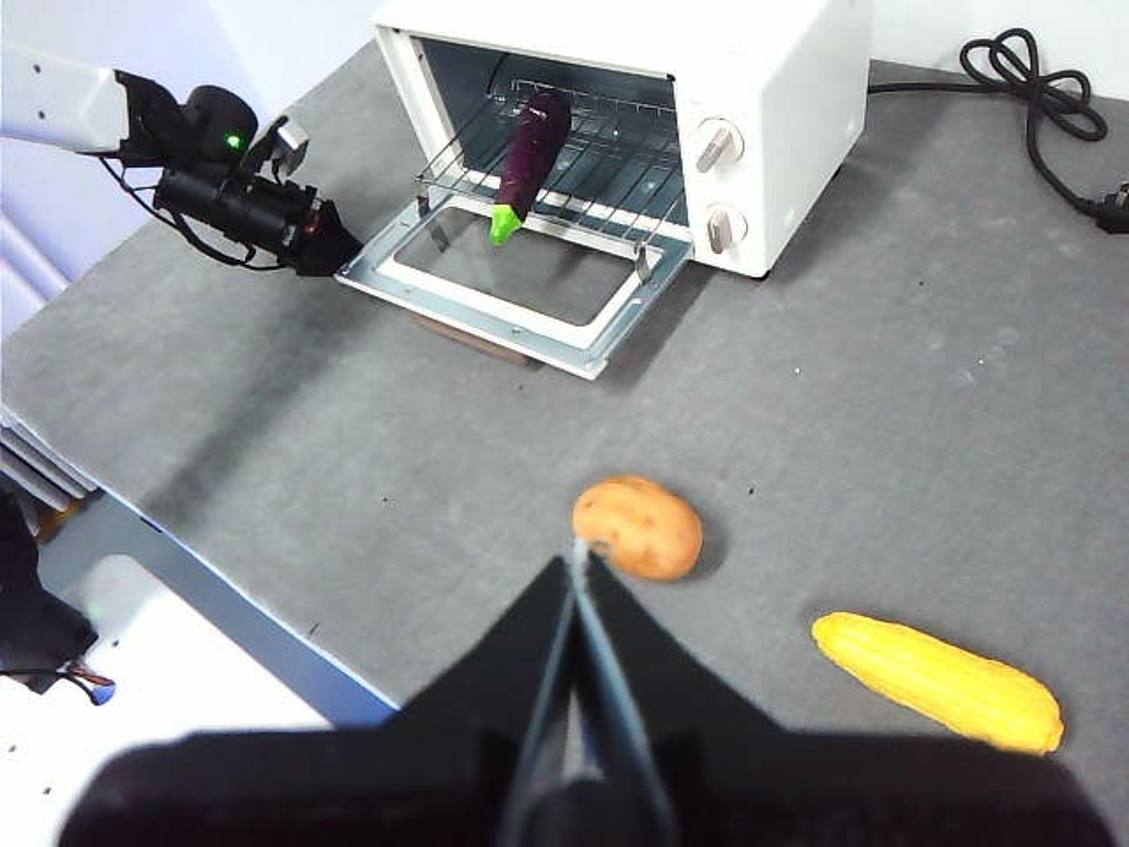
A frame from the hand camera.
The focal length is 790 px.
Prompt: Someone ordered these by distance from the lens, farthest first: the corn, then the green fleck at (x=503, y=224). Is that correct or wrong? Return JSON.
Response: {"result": "wrong"}

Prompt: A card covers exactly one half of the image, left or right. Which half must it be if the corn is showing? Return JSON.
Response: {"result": "left"}

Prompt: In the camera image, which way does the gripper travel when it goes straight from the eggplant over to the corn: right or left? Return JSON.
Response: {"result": "right"}

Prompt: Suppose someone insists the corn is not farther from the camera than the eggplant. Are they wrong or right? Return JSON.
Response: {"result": "right"}

